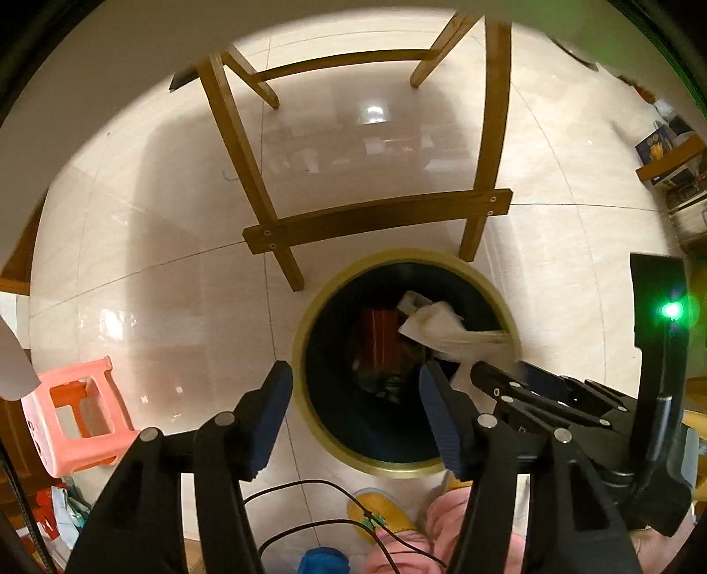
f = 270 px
**Tell me the distance from the viewpoint to the crossbar at (376, 218). It may not be in the frame, in which case answer 'None'.**
361 millimeters

**Do you see a tiled floor anywhere? Yes or no?**
yes

**Need depth of the surface at (285, 330) from the camera.**
510 millimeters

